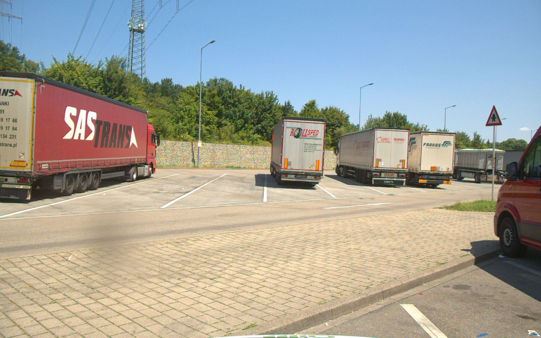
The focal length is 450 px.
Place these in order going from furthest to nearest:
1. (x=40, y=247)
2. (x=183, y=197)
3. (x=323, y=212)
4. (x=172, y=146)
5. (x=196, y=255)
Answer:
(x=172, y=146), (x=183, y=197), (x=323, y=212), (x=40, y=247), (x=196, y=255)

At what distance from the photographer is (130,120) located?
24606 millimetres

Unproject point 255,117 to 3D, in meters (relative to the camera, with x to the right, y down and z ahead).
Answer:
(-2.49, -6.18, 59.88)

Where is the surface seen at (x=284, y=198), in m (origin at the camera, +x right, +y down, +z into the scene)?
(0.44, 1.40, 20.65)

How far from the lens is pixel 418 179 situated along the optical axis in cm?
3338

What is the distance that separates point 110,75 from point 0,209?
3274 centimetres

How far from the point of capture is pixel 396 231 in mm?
9814

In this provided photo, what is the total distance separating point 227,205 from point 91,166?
6.73 metres

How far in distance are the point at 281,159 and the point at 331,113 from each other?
48243mm

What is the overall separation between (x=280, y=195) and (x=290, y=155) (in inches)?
204

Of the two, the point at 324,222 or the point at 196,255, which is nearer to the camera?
the point at 196,255

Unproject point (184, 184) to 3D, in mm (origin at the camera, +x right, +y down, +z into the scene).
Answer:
(-5142, 988, 25844)

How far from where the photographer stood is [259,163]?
54.9m

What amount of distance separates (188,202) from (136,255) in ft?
34.7

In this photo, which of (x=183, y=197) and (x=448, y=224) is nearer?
(x=448, y=224)

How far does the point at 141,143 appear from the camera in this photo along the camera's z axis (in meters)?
26.7

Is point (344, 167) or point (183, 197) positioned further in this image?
point (344, 167)

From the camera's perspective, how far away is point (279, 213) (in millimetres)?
14102

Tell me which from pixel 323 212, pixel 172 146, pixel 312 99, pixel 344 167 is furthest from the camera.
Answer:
pixel 312 99

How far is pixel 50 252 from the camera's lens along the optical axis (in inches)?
288

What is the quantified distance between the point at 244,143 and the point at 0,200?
4195 cm

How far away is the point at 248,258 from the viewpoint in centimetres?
673

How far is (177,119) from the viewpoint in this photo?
169ft
